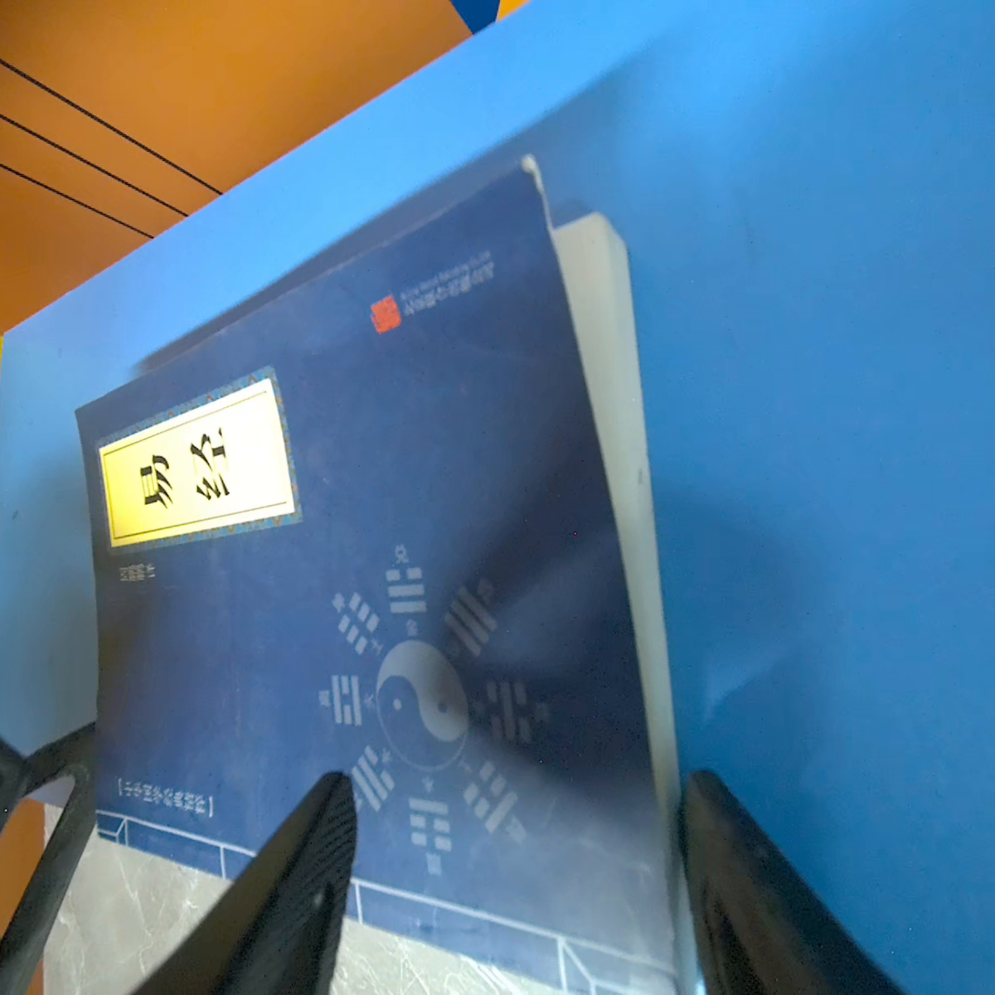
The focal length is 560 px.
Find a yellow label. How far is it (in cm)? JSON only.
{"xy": [199, 474], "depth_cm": 15.1}
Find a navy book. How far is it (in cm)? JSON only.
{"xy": [360, 554], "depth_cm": 11.9}
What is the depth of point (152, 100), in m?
0.33
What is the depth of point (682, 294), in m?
0.11
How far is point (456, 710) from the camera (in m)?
0.10
